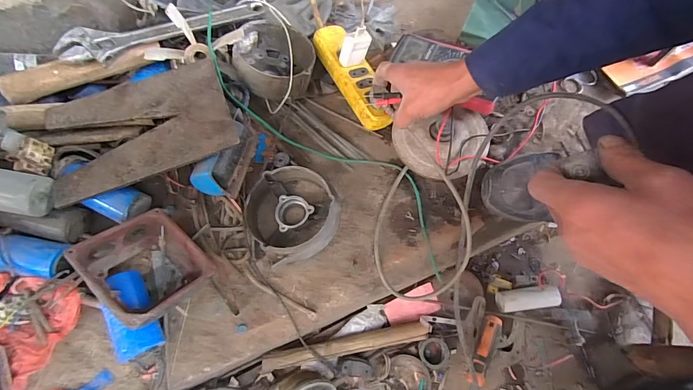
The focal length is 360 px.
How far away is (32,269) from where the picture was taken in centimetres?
44.5

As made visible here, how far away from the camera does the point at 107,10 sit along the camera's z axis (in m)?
0.542

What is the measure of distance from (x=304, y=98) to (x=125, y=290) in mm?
371

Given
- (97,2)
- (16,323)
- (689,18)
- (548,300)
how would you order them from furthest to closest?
1. (548,300)
2. (97,2)
3. (16,323)
4. (689,18)

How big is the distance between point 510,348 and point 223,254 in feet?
1.616

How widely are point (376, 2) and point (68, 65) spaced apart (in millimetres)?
514

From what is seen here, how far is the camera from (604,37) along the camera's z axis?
0.339 meters

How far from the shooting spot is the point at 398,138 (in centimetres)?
54.7

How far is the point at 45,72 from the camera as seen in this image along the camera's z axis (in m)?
0.502

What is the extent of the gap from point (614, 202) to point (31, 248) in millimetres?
613

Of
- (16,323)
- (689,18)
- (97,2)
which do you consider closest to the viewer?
(689,18)

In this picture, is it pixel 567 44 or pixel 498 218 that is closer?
pixel 567 44

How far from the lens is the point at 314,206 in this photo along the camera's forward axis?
497 mm

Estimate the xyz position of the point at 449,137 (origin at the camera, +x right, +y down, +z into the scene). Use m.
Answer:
(0.153, -0.086, 0.532)

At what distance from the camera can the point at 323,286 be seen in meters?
0.490

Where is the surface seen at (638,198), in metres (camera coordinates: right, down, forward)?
(0.181, 0.002, 0.222)

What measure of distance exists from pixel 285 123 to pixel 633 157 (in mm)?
443

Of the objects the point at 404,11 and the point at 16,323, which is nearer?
the point at 16,323

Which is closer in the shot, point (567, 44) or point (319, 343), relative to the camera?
point (567, 44)

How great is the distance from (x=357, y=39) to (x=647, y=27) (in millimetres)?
330

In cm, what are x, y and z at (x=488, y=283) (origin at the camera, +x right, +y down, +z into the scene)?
(25.2, 15.8, 63.4)

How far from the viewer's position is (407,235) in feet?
1.721

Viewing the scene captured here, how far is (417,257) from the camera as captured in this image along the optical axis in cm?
52.9
